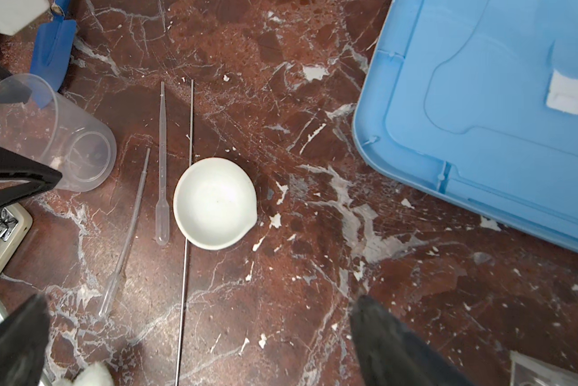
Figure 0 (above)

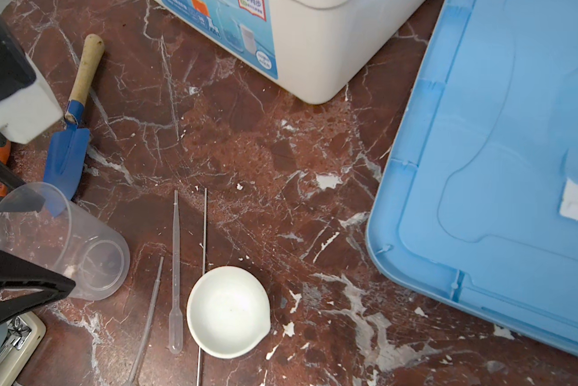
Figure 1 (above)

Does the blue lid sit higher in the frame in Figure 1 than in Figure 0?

No

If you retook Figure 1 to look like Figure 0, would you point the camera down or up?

Down

